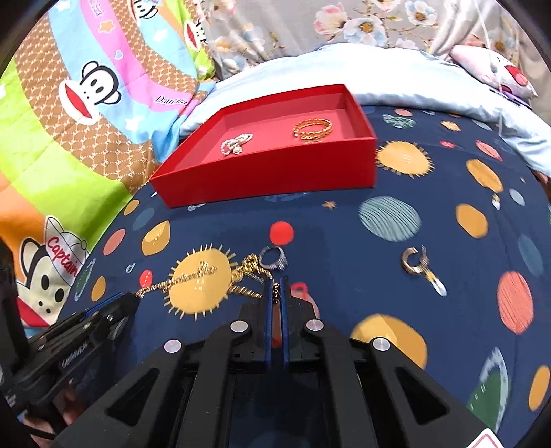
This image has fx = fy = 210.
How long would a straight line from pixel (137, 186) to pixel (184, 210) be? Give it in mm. 218 mm.
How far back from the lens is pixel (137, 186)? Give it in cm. 35.4 cm.
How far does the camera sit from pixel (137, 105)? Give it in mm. 427 mm.
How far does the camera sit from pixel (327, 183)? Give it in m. 0.182 m.
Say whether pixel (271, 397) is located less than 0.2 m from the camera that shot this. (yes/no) Yes.
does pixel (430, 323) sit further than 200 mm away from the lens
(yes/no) No.
